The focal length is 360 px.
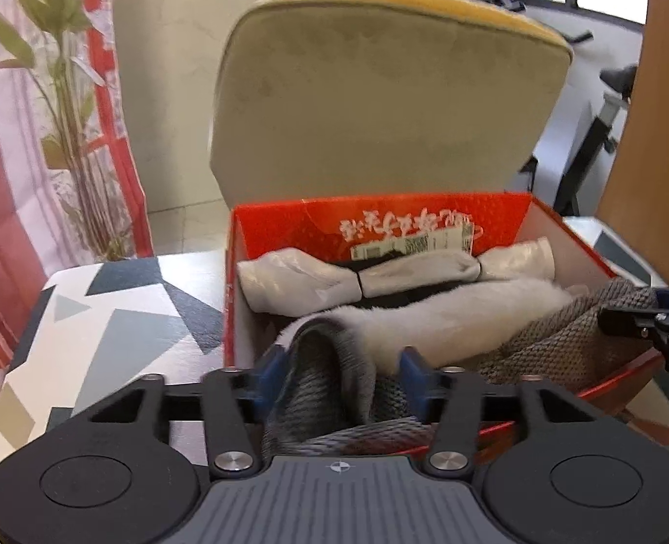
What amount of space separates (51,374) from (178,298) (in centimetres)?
17.8

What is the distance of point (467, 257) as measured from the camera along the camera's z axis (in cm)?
31.0

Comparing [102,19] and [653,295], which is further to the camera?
[102,19]

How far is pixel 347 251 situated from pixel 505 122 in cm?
25.8

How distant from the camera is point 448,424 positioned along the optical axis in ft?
0.238

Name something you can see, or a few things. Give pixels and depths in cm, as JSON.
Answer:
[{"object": "grey knit cloth", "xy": [557, 343], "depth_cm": 19.1}, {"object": "tall plant", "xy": [70, 84], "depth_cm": 41.3}, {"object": "red cardboard box", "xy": [382, 226], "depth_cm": 33.2}, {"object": "geometric-patterned cover", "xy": [119, 328], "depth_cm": 35.0}]

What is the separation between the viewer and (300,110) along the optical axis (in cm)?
33.5

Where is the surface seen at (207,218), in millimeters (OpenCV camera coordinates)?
(-566, -238, 1543)

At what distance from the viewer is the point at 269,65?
0.959 ft

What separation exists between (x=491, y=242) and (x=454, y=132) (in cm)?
13.1

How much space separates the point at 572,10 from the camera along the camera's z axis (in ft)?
3.244

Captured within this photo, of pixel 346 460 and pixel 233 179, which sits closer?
pixel 346 460

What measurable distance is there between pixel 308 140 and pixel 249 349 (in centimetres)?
23.9

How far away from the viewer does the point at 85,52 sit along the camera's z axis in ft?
1.415

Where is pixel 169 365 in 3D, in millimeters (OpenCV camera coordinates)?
(-159, 91, 319)

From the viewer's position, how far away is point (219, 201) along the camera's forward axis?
1.633 m

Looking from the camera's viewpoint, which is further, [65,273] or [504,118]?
[65,273]

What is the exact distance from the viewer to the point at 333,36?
26.8 centimetres
